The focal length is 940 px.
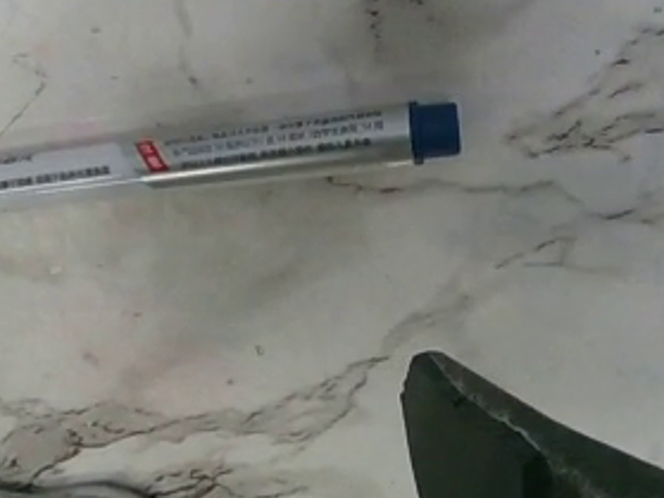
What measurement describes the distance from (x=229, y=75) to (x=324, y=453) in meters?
0.09

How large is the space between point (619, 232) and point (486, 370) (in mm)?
37

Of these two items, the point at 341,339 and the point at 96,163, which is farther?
the point at 341,339

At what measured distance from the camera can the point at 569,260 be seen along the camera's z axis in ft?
0.57

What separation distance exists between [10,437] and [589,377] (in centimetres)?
12.9

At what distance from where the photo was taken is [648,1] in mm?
151

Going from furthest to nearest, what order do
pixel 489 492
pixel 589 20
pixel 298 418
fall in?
pixel 298 418
pixel 589 20
pixel 489 492

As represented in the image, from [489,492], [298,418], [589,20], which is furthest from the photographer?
[298,418]

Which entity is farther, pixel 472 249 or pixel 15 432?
pixel 15 432

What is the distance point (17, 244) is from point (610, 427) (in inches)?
4.88

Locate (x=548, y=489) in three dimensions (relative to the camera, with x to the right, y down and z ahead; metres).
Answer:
(0.021, 0.024, 0.098)

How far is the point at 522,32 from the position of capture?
6.08 inches

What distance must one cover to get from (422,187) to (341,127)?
0.02 meters

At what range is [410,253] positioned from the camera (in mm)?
177

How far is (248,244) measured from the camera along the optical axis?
180 mm

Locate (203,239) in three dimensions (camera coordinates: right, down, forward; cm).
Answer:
(-2.5, -0.2, 18.0)

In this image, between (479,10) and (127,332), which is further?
(127,332)

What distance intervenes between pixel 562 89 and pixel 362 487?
0.10 meters

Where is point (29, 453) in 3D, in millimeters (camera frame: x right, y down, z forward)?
(-72, 49, 216)

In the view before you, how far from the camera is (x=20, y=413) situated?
0.21 metres

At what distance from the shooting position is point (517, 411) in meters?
0.12

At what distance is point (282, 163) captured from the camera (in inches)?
6.32

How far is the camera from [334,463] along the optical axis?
0.675 feet
